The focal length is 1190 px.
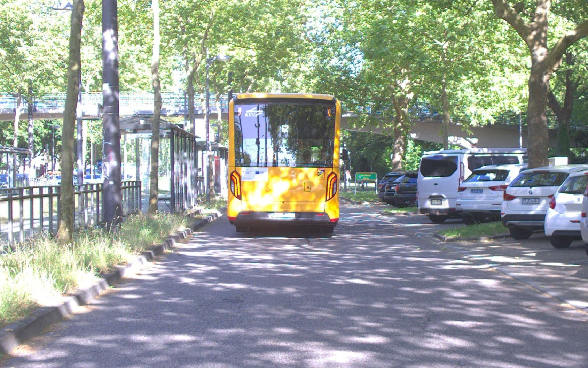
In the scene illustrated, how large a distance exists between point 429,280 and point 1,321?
24.7 ft

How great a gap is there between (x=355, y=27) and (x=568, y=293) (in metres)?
36.4

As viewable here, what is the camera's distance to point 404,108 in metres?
69.3

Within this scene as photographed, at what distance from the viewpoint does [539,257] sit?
19.6 metres

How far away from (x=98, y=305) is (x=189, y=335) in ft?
8.04

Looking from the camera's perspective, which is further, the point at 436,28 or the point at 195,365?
the point at 436,28

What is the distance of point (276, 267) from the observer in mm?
18095

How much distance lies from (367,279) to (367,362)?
22.8 feet

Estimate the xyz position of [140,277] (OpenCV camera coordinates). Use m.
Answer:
(-2.10, 1.26, 16.31)

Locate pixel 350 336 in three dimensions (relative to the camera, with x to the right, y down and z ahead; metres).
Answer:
(0.52, 1.39, 10.94)

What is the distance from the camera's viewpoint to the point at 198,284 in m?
15.5

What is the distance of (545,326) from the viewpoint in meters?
11.5

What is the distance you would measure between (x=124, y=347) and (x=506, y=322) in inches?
153

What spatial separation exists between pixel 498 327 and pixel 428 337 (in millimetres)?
1049

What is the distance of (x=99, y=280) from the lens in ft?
46.7

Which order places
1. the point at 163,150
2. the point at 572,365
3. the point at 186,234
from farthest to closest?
1. the point at 163,150
2. the point at 186,234
3. the point at 572,365

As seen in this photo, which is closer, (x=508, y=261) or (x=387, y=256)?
(x=508, y=261)

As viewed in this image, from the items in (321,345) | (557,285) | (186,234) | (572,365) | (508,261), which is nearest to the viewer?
(572,365)

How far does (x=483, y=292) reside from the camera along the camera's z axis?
48.4 ft

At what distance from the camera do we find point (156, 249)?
1990cm

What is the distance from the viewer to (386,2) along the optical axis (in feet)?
148

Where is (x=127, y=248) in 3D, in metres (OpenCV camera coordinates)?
(-2.51, 0.97, 17.94)
